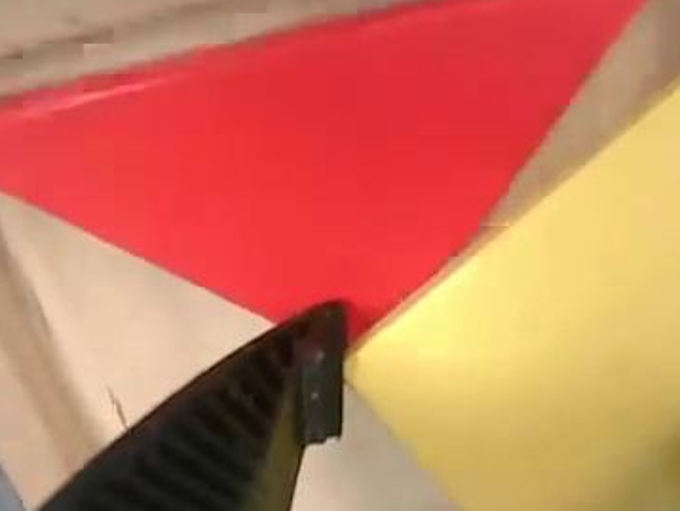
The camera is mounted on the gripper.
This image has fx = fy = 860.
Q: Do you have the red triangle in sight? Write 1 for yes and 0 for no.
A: 1
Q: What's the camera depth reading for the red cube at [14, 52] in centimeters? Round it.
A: not in view
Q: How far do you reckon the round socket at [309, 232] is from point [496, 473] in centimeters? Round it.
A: not in frame
